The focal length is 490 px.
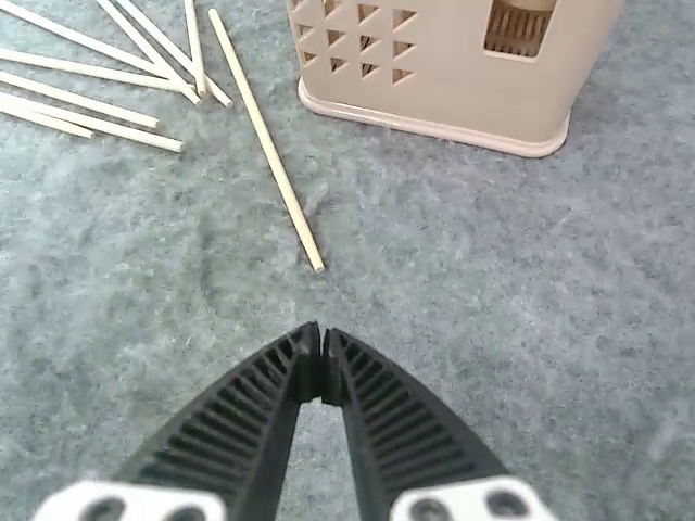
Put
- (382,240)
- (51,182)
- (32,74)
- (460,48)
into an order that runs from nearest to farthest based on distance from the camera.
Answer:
(460,48) → (382,240) → (51,182) → (32,74)

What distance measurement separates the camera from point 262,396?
102 millimetres

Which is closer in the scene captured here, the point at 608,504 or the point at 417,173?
the point at 608,504

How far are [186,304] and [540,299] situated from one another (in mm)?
161

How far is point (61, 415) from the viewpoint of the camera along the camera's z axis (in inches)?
8.12

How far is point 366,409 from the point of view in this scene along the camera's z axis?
0.333 ft

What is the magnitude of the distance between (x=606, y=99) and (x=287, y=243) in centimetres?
19.2

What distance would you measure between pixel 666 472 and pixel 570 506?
4.0 centimetres

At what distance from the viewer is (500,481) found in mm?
78

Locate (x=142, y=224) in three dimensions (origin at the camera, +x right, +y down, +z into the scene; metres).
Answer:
(-0.108, -0.019, 0.248)

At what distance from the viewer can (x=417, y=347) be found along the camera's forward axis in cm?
21.4

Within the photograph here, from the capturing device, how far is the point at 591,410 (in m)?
0.198

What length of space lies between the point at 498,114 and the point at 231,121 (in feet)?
0.477

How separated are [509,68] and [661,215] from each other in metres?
0.103

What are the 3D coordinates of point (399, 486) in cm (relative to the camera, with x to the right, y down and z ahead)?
(0.7, 3.7, 8.2)

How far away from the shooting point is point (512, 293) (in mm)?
223

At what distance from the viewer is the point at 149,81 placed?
0.292m

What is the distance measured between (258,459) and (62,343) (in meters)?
0.178

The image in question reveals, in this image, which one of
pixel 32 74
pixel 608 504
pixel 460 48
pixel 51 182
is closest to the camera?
pixel 608 504

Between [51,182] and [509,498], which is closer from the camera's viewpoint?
[509,498]

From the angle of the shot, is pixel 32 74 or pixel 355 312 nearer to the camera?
pixel 355 312

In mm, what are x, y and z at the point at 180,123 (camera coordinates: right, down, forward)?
(-100, -78, 279)

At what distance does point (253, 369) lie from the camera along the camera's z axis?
0.110 m
